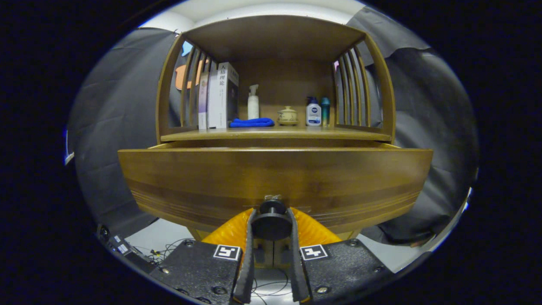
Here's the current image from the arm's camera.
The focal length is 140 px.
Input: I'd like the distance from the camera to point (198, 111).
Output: 42.3 cm.
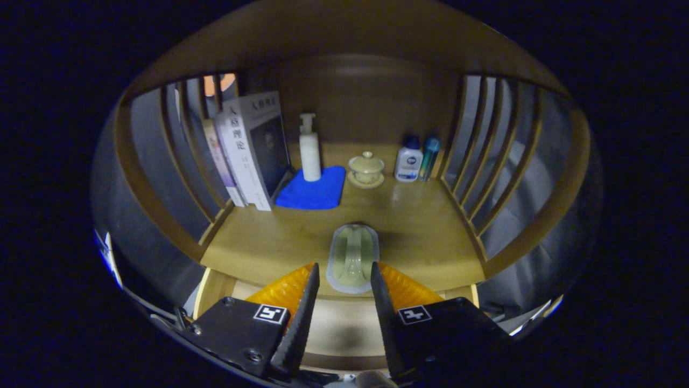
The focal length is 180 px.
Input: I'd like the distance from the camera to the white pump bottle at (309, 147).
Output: 37.5 cm.
